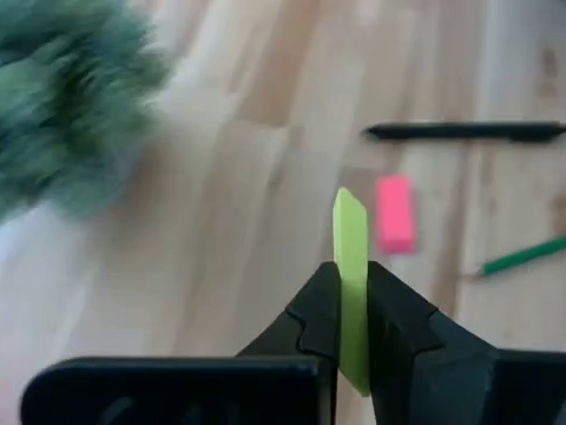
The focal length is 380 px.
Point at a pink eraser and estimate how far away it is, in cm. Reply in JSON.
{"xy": [397, 230], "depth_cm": 24.3}
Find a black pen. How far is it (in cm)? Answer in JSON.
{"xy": [539, 131], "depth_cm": 26.6}
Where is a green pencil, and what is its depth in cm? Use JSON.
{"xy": [512, 260], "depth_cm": 23.8}
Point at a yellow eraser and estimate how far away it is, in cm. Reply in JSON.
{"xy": [350, 213], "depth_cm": 10.1}
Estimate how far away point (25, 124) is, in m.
0.149
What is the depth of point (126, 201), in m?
0.259
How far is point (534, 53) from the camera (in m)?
0.300
